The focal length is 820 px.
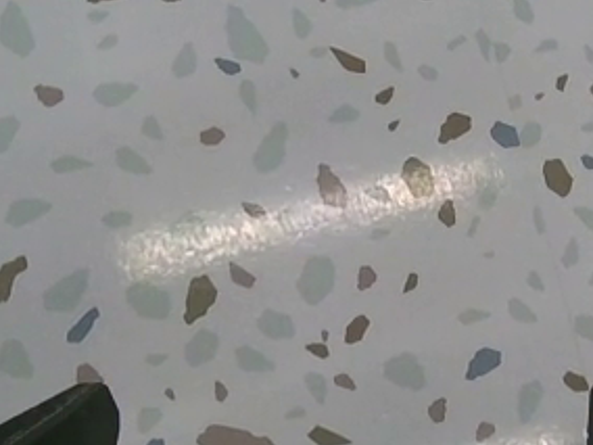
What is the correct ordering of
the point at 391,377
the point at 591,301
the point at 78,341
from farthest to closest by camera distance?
the point at 591,301 > the point at 391,377 > the point at 78,341

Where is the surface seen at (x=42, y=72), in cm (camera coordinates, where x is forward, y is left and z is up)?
(34.2, 10.0, 6.0)

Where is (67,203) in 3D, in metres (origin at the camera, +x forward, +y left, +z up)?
(0.336, 0.089, 0.007)

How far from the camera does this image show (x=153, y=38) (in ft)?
1.158

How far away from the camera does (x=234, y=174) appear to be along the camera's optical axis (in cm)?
35.0

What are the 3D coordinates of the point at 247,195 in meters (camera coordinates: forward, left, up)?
(0.350, 0.020, 0.011)

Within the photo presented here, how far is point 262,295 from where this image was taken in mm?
344

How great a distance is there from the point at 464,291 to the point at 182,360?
0.127 meters

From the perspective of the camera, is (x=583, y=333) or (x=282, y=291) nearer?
(x=282, y=291)

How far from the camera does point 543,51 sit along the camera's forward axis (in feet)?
1.276

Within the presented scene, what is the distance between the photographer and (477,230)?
0.367 m

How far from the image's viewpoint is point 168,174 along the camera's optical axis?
1.132ft

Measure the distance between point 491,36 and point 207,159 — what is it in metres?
0.148

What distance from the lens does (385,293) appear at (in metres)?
0.354

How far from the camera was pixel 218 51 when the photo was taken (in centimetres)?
35.7

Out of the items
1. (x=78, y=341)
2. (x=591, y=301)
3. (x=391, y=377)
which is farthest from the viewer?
(x=591, y=301)

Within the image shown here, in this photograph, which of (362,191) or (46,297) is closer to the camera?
(46,297)

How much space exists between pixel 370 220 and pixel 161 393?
114 mm

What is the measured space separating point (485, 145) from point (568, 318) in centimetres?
9.0

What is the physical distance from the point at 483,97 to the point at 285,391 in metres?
0.164

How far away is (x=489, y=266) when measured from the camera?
1.200 ft

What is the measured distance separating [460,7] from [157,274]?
7.36 inches
